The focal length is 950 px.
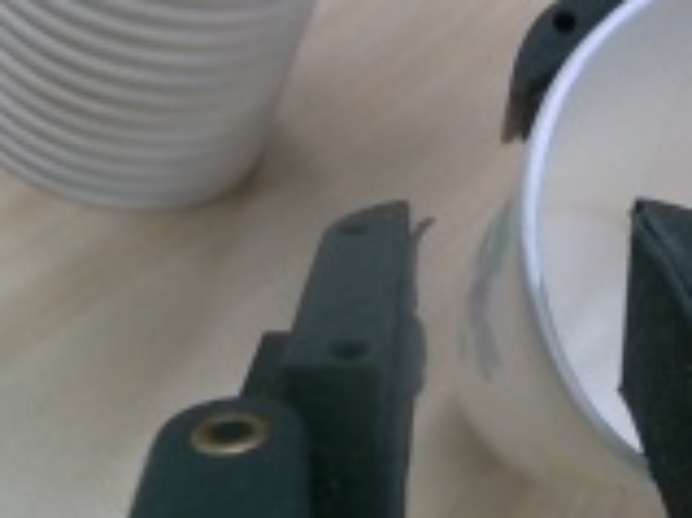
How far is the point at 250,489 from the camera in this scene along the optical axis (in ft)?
0.217

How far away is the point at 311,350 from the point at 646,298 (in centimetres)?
3.6

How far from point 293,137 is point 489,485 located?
4.02 inches

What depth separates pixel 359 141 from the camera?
0.838ft

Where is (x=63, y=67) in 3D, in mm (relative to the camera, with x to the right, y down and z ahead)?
(-54, -37, 186)

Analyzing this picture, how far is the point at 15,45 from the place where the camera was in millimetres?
187

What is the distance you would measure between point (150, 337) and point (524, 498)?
0.086 metres

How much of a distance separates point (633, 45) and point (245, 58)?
9.2 cm

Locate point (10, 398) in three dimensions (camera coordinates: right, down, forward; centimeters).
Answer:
(-6.1, 2.5, 18.0)

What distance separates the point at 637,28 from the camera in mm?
117

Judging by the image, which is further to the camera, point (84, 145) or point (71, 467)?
point (84, 145)

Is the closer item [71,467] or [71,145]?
[71,467]

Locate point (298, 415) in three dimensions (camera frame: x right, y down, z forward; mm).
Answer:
(-4, 12, 75)

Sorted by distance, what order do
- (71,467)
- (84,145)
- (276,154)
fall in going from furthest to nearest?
(276,154), (84,145), (71,467)

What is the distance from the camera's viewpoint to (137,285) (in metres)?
0.205

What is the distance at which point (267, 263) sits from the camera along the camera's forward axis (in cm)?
21.9

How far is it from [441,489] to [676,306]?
12.3 cm

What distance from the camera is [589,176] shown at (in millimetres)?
148

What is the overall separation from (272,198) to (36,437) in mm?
81

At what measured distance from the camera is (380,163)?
9.97 inches

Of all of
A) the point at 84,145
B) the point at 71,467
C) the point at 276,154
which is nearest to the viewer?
the point at 71,467

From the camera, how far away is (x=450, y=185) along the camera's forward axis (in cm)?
25.7
